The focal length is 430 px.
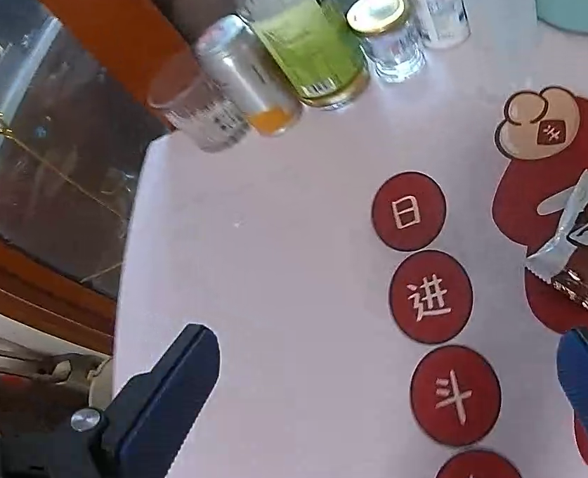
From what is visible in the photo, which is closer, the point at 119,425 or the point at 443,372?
the point at 119,425

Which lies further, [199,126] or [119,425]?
[199,126]

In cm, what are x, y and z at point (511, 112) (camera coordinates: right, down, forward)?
(16.5, -9.7, 29.2)

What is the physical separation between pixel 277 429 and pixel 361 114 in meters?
0.264

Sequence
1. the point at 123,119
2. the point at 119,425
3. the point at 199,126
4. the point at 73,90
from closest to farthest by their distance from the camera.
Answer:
the point at 119,425 → the point at 199,126 → the point at 73,90 → the point at 123,119

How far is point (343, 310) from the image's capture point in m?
0.295

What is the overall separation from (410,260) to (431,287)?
25mm

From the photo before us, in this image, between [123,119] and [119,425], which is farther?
[123,119]

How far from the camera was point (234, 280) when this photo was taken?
0.354 m

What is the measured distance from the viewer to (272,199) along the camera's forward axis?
371 millimetres

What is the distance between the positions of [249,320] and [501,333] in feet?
0.608

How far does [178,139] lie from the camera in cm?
48.7

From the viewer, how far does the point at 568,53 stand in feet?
0.941

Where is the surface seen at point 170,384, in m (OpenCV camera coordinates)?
(-0.029, 0.033, 0.092)

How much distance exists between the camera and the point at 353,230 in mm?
318

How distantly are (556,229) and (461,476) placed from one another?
6.62 inches

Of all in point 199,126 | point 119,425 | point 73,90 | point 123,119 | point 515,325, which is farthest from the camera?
point 123,119

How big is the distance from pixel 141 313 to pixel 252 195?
0.513 ft

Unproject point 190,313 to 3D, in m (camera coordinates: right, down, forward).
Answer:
(-0.090, 0.064, 0.363)

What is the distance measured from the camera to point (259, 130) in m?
0.403

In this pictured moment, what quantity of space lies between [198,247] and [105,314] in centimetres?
81.0

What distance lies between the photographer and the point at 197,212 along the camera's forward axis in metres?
0.412

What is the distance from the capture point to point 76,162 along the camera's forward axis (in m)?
1.187
